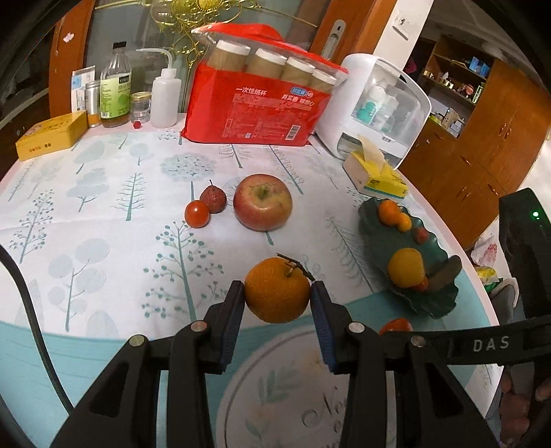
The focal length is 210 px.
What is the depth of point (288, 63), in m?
0.289
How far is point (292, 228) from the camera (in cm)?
27.2
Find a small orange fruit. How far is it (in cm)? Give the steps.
Pixel: (276, 288)
Opposite edges: (256, 264), (296, 318)
Apparent size = sqrt((296 - 256)^2 + (318 - 264)^2) = 67 px
Actual size: about 3.7 cm
Depth = focal length * actual size / apparent size = 210 * 3.7 / 67 = 11.6 cm
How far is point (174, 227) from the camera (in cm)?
21.6
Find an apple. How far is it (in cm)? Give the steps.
Pixel: (262, 201)
Opposite edges: (233, 202), (292, 202)
Apparent size = 292 - 233 = 59 px
Actual size: about 6.4 cm
Depth = focal length * actual size / apparent size = 210 * 6.4 / 59 = 22.8 cm
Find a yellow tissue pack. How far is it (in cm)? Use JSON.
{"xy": [372, 181], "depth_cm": 37.9}
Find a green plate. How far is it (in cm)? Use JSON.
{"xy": [383, 240], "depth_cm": 31.3}
